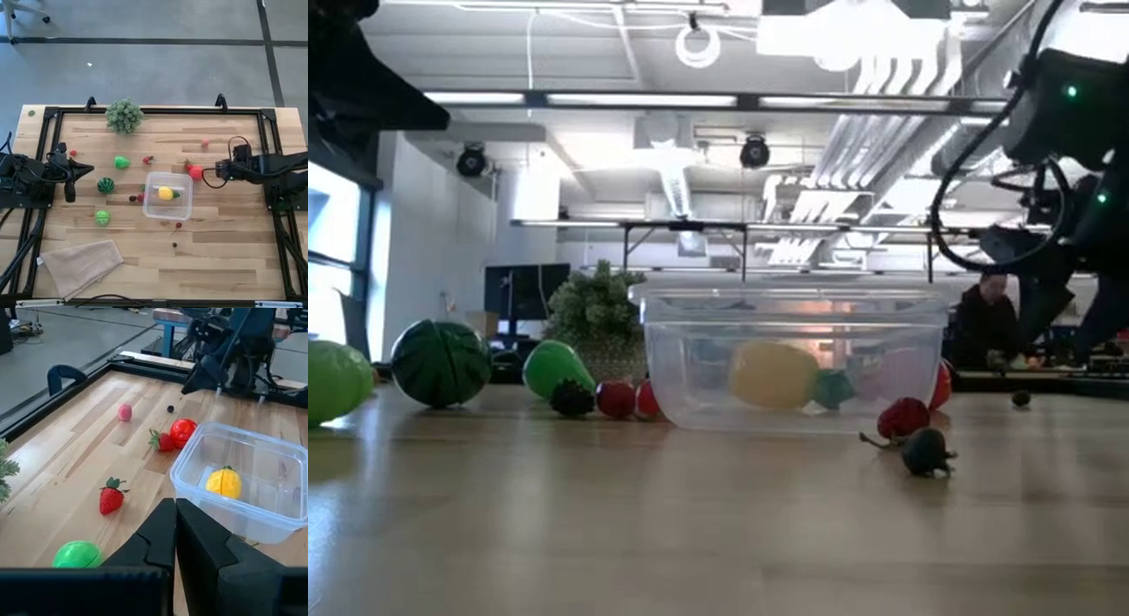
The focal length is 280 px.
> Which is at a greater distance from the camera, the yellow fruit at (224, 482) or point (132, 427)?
point (132, 427)
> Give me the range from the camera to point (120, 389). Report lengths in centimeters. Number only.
68.8
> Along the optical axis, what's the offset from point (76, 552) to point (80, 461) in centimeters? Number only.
18.1
